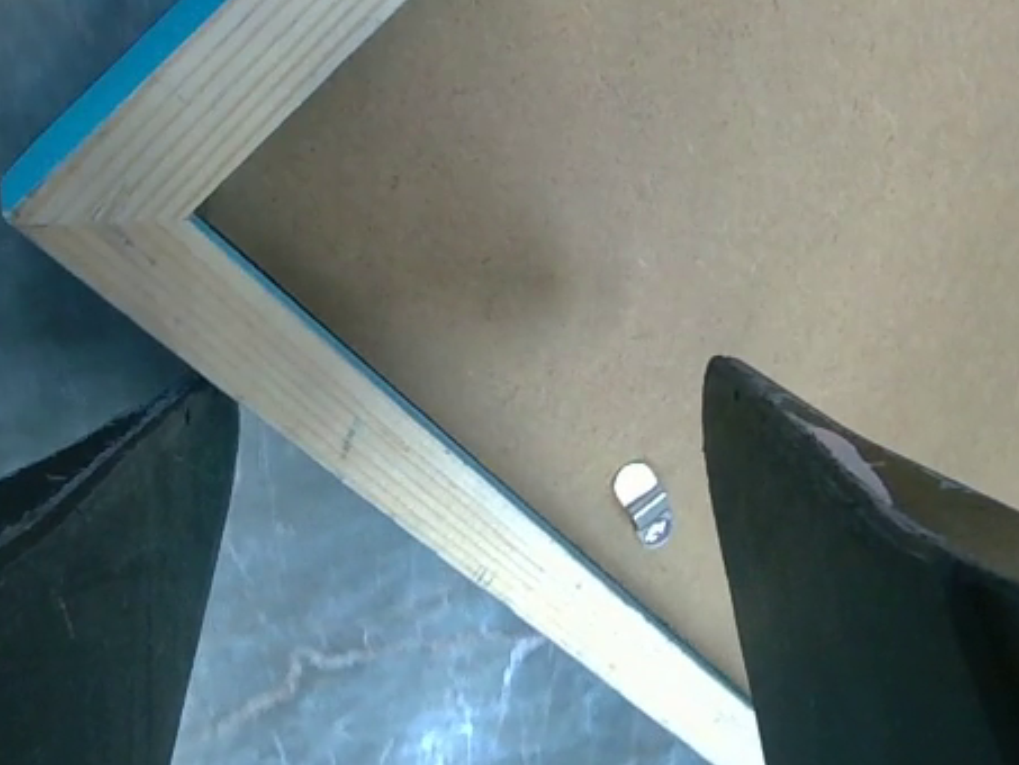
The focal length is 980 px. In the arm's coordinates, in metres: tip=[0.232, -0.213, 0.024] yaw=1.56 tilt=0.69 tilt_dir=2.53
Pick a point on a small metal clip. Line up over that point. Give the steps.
Small metal clip: at (637, 484)
Spot straight below the gripper: (430, 354)
Gap right in the picture ~ 0.042 m
Gap up in the picture ~ -0.037 m
Picture right, in the arm's axes = (cos(yaw), sin(yaw)) = (cos(1.56), sin(1.56)) = (0.011, 1.000)
Picture up, in the arm's axes = (-sin(yaw), cos(yaw)) = (-1.000, 0.011)
Move = gap right * picture right + gap up * picture up = 0.042 * (0.011, 1.000) + (-0.037) * (-1.000, 0.011) = (0.037, 0.042) m
Goal = tip + move = (0.232, -0.213) + (0.037, 0.042) = (0.269, -0.171) m
Distance to move = sqrt(0.037**2 + 0.042**2) = 0.056 m
Lined up before the move (within 0.02 m)? 0.056 >= 0.02, so no
